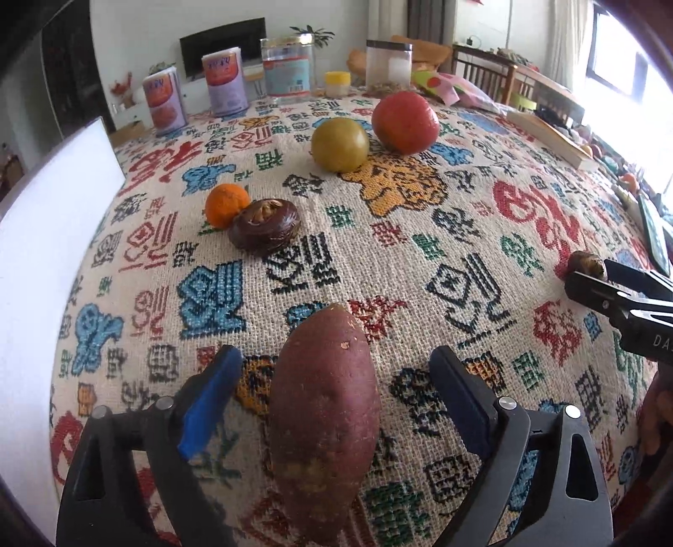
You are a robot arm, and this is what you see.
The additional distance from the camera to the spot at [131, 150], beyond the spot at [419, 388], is 21.3cm.
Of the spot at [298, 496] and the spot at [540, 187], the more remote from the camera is the spot at [540, 187].
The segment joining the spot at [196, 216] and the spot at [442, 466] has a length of 22.5cm.
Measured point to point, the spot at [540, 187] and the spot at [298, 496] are 34.3cm apart.
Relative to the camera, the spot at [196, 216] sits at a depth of 18.2cm.
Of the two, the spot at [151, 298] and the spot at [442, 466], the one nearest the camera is the spot at [442, 466].
